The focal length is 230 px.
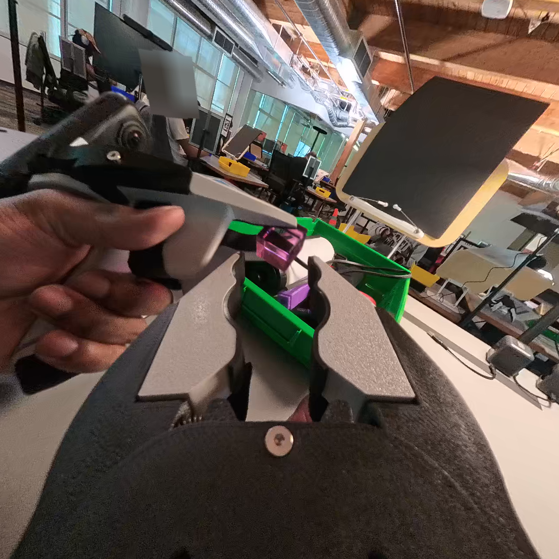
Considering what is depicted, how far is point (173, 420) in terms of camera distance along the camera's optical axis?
57 mm

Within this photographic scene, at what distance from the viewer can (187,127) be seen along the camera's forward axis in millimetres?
2061

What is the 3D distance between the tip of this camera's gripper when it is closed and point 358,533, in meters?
0.128

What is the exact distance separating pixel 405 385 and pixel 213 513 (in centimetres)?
5.5

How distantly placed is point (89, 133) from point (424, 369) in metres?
0.233

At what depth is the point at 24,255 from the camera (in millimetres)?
109

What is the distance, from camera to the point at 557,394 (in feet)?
1.519

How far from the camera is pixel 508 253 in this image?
1.346 metres

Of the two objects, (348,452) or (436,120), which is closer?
(348,452)

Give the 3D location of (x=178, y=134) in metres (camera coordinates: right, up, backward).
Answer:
(-0.825, 1.177, -1.906)

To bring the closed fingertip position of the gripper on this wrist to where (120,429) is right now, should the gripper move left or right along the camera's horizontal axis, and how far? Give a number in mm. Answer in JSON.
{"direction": "left", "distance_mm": 35}

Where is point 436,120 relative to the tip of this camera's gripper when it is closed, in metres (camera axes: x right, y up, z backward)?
(0.404, 0.393, -0.446)

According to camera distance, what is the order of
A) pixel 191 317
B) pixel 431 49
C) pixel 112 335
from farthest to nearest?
pixel 431 49, pixel 112 335, pixel 191 317

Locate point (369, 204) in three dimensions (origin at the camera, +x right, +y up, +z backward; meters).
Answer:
(0.244, 0.204, -0.636)

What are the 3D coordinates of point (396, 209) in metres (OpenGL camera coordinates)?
(0.299, 0.179, -0.598)

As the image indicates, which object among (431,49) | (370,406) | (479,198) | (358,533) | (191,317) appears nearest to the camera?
(358,533)

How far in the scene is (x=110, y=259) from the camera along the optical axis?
0.140 meters

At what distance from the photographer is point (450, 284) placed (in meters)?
1.975

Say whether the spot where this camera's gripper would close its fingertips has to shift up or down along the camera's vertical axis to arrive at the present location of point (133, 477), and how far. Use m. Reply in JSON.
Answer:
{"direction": "down", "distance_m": 0.053}

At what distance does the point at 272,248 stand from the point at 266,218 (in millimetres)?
18

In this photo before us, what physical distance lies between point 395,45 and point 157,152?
4.307 m

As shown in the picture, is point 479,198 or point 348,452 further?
point 479,198

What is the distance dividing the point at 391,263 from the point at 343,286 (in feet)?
1.247

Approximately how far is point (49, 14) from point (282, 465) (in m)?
7.051

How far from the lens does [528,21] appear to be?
109.42 inches

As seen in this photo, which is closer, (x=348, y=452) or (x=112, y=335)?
(x=348, y=452)

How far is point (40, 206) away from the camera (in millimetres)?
108
